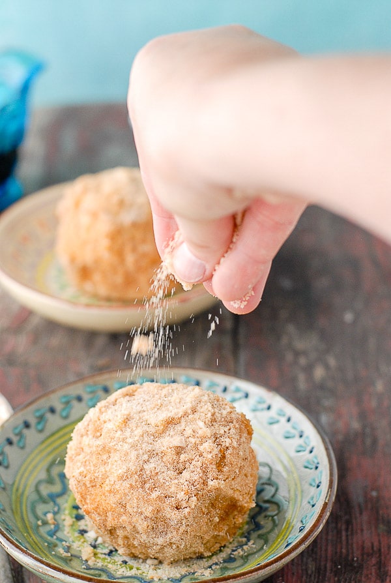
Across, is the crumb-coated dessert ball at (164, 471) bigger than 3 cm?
Yes.
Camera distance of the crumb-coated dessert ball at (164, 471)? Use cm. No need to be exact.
41
